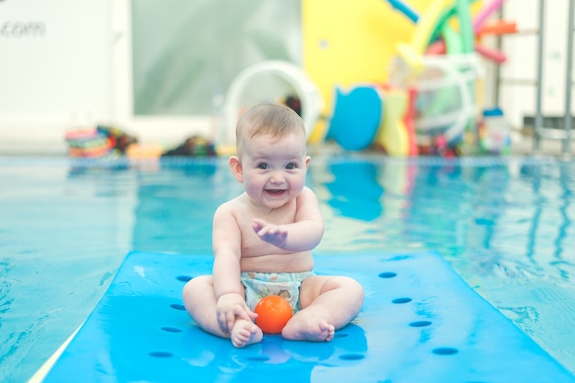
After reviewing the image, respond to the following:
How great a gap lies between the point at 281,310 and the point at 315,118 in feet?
13.0

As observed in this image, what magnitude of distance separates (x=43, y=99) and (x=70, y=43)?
474 millimetres

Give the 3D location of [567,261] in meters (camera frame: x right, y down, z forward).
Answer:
(0.80, 0.20, 2.31)

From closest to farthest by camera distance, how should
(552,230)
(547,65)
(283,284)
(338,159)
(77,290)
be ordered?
1. (283,284)
2. (77,290)
3. (552,230)
4. (338,159)
5. (547,65)

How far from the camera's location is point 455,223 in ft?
9.61

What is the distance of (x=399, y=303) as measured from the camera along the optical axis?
177cm

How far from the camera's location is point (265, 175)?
1.63m

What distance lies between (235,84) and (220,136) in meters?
0.38

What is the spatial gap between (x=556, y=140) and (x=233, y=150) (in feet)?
8.01

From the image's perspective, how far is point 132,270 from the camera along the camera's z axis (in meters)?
1.90

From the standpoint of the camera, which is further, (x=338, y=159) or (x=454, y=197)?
(x=338, y=159)

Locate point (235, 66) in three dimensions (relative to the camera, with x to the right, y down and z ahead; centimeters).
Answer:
(-39, -94, 612)

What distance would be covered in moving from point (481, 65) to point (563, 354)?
461 cm

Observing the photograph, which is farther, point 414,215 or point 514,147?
point 514,147

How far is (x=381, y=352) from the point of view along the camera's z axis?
1.46m

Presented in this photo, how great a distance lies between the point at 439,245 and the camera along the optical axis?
2547mm

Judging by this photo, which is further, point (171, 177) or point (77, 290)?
point (171, 177)

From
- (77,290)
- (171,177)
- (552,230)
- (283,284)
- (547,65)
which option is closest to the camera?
(283,284)

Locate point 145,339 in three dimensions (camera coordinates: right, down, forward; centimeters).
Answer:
(-26, 27, 149)

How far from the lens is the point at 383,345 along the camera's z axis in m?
1.50

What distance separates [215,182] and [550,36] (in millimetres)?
3411

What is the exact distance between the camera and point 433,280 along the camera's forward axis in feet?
6.10

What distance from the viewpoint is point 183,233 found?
8.96 feet
